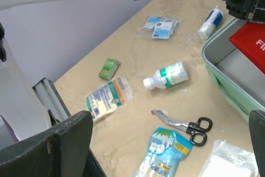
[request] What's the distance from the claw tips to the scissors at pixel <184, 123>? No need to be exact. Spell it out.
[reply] Four hundred twenty-three millimetres.
